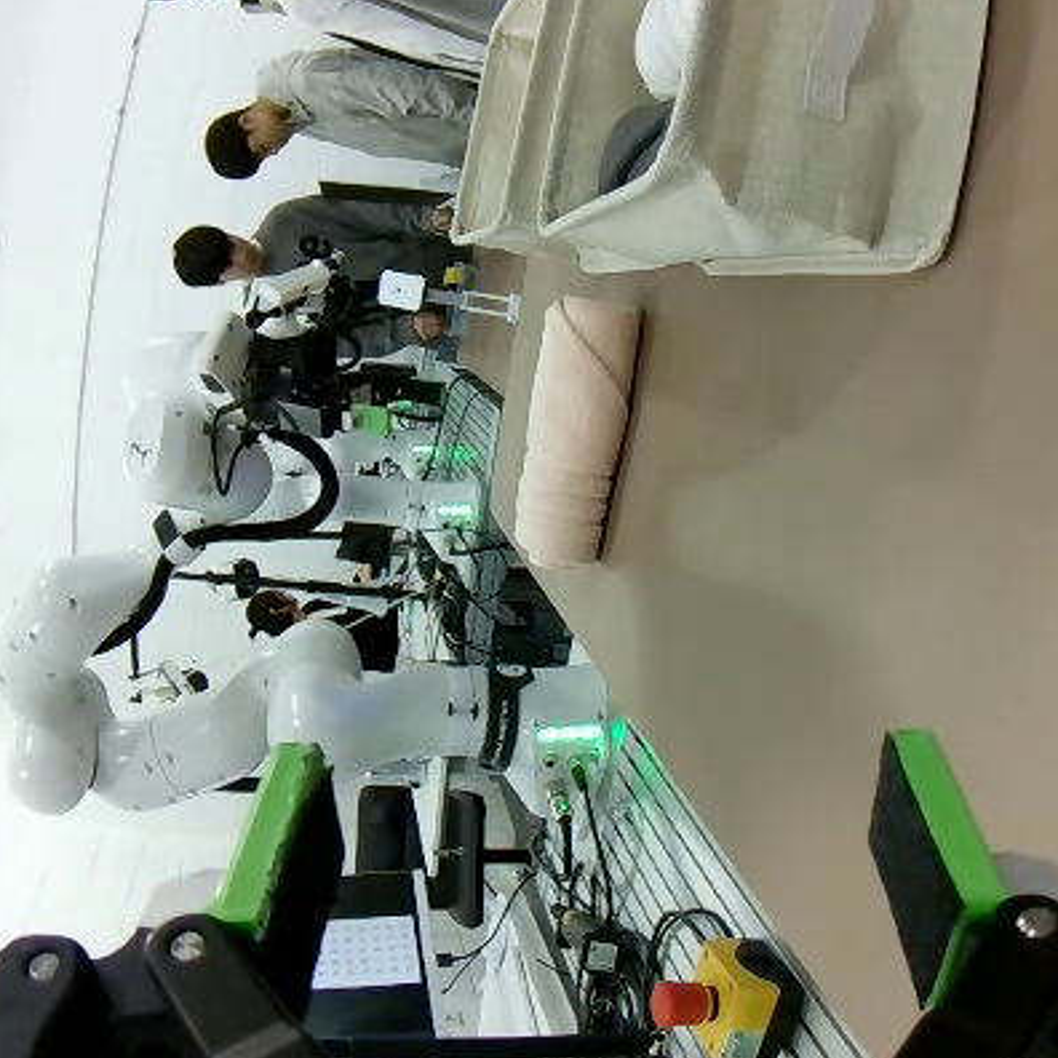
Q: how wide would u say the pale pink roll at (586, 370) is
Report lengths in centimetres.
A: 7.3
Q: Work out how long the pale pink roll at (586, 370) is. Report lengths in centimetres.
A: 21.3
